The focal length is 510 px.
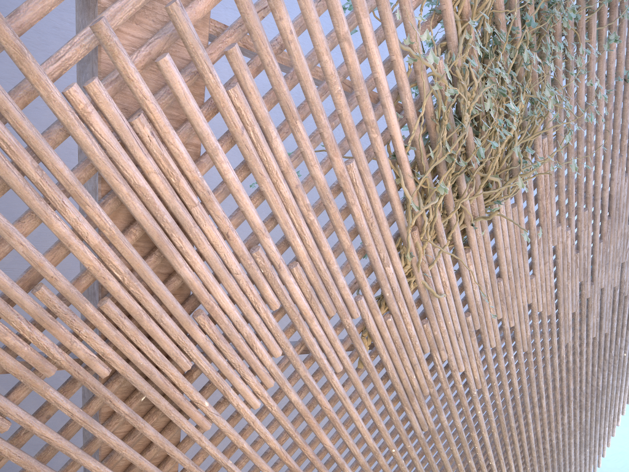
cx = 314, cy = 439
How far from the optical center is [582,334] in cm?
321

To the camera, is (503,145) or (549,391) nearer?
(503,145)

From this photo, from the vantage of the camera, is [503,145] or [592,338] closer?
[503,145]

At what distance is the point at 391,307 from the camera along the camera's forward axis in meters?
1.84

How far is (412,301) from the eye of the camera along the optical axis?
74.6 inches

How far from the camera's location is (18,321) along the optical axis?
41.4 inches

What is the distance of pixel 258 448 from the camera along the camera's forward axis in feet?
5.79

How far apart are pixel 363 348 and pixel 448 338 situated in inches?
21.1

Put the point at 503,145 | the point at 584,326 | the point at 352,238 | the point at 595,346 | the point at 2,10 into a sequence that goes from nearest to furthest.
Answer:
the point at 352,238, the point at 503,145, the point at 2,10, the point at 584,326, the point at 595,346

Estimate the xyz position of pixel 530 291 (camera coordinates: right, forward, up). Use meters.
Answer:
(1.06, 2.48, 0.73)

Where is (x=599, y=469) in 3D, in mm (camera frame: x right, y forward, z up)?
(3320, 5893, -349)

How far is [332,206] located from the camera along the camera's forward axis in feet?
4.81

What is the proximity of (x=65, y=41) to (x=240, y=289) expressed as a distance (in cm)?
165

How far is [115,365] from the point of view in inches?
48.6

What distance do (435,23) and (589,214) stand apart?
58.5 inches

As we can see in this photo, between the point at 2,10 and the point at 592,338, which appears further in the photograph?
the point at 592,338

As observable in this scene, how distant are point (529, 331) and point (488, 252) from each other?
72cm

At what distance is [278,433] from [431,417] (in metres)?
1.56

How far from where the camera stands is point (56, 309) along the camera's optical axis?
1.09 m

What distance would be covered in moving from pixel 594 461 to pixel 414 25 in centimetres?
435

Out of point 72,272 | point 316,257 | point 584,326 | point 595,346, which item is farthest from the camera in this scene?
point 595,346

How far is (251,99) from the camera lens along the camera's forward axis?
119 centimetres

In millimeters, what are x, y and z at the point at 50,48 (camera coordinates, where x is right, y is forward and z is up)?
(-1084, 2078, 1604)
